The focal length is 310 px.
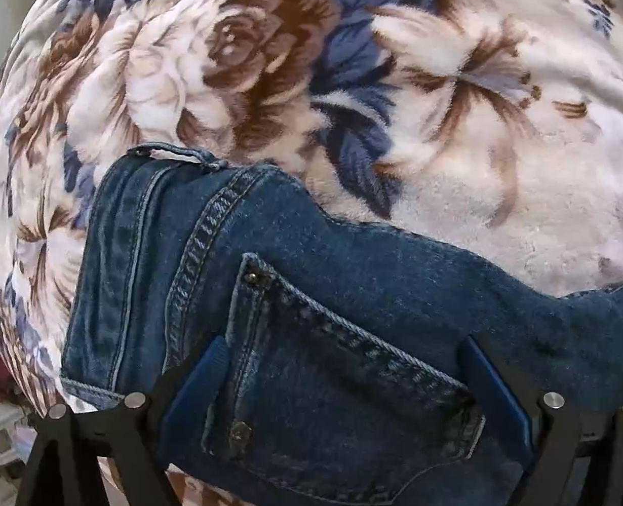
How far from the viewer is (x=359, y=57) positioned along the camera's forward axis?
0.148 metres

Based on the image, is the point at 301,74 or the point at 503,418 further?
the point at 301,74

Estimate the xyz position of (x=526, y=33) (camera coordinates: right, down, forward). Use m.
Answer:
(0.136, -0.146, 0.126)

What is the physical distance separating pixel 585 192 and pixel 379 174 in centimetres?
13.6

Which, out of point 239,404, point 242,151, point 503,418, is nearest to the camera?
point 503,418

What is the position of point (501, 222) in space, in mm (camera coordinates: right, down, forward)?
(103, -17, 145)

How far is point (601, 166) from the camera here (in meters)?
0.129

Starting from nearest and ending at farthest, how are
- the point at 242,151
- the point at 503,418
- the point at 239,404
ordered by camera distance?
the point at 503,418 → the point at 239,404 → the point at 242,151

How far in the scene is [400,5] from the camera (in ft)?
0.459

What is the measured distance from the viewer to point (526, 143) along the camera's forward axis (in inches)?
5.43

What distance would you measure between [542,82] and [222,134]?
0.659 feet

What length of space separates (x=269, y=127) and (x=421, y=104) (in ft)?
0.279

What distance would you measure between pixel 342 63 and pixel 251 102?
2.22 inches

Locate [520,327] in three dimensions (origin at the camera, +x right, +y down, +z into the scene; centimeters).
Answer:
(8.7, 3.2, 10.5)

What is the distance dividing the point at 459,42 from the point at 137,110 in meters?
0.208

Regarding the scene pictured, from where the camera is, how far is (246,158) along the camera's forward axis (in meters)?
0.165

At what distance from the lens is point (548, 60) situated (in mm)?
127

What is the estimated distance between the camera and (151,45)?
6.31 inches

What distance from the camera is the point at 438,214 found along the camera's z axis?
5.91 inches

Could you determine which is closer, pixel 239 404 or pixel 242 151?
pixel 239 404

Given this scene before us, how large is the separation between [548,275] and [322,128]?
15.6 centimetres

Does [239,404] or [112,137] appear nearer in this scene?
[239,404]

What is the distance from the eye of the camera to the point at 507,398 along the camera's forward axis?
0.214ft
